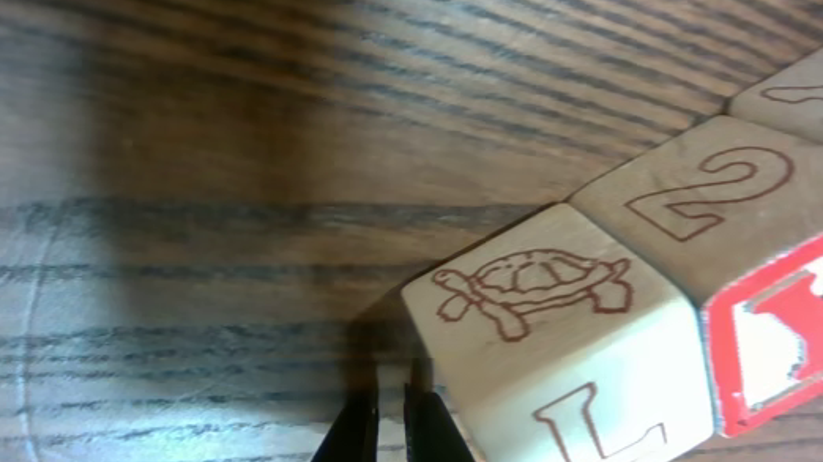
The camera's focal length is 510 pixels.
For a straight-on approach to the turtle block at (558, 355), what lateral and vertical repositioning does the gripper need first in centimeters? Count right and up as positive.

(2.3, 3.0)

Along the viewing direction, how far away is the turtle block at (558, 355) in centimeters?

6.6

